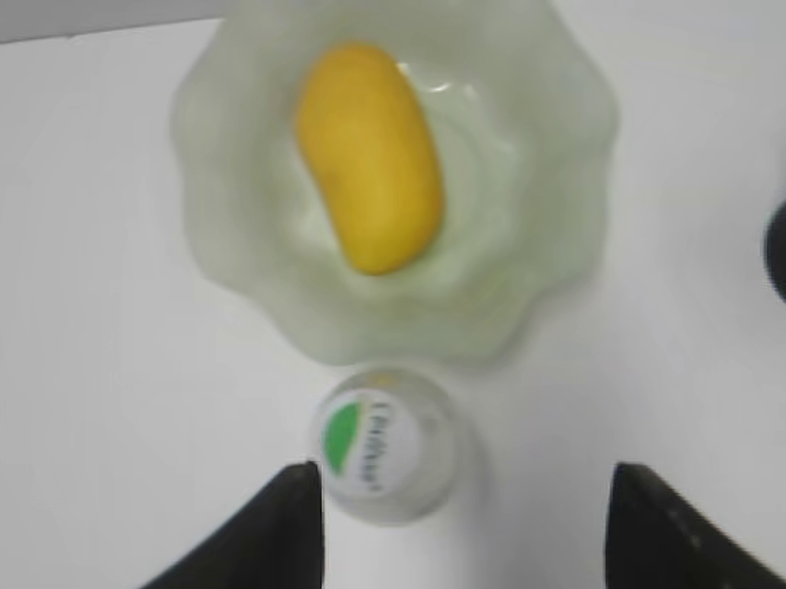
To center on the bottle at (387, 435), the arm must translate left.
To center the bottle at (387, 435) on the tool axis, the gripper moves 2.0 cm left and 2.8 cm down.
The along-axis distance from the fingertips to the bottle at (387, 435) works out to 7.4 cm.
